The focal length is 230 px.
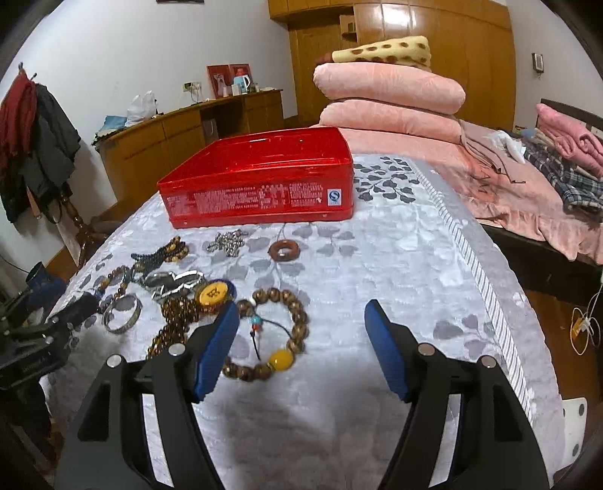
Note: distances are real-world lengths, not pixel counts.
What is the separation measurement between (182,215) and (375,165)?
1.090ft

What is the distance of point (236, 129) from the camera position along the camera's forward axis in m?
2.141

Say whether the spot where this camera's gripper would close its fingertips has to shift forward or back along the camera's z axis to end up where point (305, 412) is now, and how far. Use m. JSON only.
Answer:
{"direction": "back", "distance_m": 0.019}

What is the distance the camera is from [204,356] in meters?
0.071

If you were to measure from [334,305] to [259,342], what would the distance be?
6.3 centimetres

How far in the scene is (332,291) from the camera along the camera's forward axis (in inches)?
7.20

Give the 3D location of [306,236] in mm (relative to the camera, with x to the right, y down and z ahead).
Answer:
(4, -11, 243)

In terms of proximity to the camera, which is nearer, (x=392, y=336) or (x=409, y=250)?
(x=392, y=336)

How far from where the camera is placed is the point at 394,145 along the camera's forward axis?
2.353 feet

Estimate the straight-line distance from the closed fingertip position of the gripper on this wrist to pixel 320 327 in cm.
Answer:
3.7

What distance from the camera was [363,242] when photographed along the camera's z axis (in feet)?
0.746

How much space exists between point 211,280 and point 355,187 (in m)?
0.235

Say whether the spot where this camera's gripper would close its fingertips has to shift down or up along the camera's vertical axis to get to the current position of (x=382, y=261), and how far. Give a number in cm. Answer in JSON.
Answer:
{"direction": "up", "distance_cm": 2.3}

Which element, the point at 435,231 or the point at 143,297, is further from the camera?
the point at 435,231

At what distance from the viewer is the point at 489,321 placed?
0.134 metres

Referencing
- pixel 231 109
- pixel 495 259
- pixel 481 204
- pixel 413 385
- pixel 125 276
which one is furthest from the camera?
pixel 231 109

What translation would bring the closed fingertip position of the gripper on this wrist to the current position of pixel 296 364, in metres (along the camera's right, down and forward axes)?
(-0.005, 0.039, 0.008)

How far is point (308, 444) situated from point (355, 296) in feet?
0.379

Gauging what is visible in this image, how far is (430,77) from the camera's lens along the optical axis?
0.623 meters

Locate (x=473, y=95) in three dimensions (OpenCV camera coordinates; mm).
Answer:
(2254, -1995, 1910)

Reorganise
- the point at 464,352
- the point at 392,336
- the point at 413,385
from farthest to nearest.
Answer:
the point at 464,352 > the point at 392,336 > the point at 413,385

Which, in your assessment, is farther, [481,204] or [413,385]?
[481,204]

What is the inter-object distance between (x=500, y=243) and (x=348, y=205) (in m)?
0.715

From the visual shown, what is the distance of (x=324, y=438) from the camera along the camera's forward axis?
0.096 meters

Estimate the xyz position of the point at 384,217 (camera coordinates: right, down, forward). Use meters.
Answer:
(0.097, -0.036, 0.260)

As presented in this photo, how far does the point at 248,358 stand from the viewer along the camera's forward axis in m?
0.142

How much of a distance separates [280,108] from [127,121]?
6.180ft
